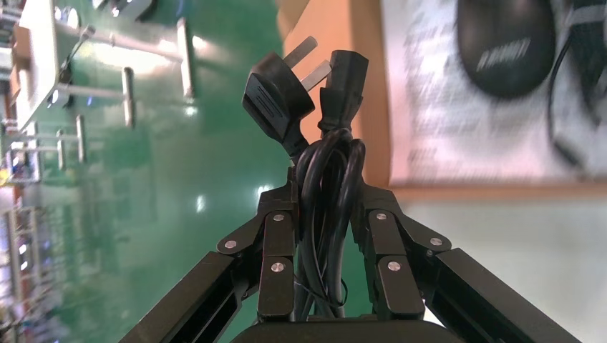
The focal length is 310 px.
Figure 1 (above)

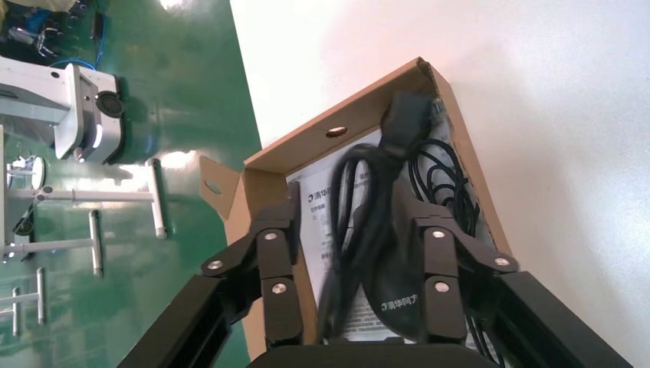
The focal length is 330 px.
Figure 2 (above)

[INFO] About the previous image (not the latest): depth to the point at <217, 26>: 1.82 m.
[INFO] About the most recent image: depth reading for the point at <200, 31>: 1.91 m.
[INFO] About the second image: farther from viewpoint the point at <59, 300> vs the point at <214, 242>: The point at <59, 300>.
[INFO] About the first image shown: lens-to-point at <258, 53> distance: 1.64 m.
